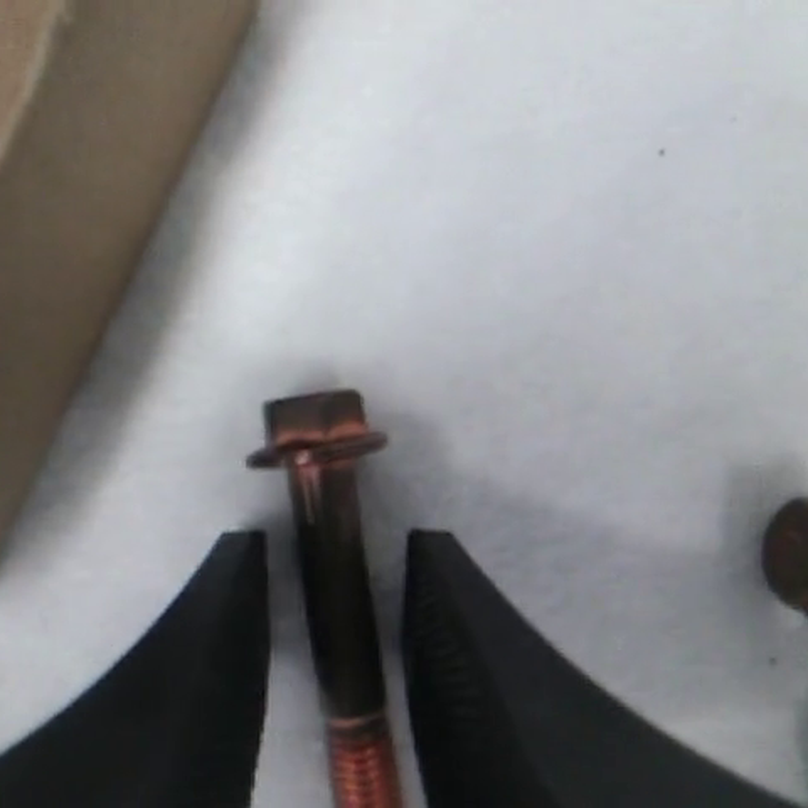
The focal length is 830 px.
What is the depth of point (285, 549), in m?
0.126
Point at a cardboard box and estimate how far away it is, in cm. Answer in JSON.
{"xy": [22, 226], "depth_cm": 9.2}
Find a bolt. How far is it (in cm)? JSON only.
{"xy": [318, 433], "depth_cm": 11.3}
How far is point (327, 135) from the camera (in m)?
0.134
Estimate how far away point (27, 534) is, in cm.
12.7
